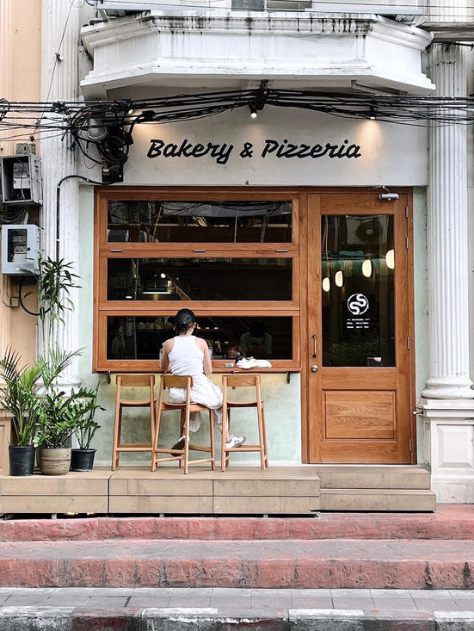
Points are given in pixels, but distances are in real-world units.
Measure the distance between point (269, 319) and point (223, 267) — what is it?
81 centimetres

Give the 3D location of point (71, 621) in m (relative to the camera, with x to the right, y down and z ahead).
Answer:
(-1.30, 2.41, 6.71)

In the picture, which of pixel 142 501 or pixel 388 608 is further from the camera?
pixel 142 501

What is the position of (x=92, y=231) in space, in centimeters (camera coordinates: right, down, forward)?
(-168, -98, 985)

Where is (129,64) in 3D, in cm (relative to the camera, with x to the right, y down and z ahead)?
(-115, -268, 907)

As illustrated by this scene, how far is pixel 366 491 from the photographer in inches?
350

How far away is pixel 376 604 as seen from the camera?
7030 millimetres

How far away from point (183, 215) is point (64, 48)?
7.65 ft

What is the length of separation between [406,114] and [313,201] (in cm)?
142

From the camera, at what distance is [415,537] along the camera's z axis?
332 inches

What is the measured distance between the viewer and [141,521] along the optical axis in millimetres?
8399

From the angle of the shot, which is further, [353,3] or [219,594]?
[353,3]

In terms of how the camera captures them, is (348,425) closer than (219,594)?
No

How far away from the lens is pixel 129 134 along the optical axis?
9.60 m

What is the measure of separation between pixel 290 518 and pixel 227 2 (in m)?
5.59

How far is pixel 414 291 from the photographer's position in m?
9.87

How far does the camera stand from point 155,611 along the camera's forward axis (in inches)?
266

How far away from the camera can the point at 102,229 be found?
32.4 feet

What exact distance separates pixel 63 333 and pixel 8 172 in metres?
1.90

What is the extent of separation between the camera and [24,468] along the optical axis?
867 cm

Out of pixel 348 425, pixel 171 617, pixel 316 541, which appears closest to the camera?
pixel 171 617

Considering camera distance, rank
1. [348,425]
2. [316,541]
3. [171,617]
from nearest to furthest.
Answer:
[171,617], [316,541], [348,425]

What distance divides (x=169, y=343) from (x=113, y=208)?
184cm
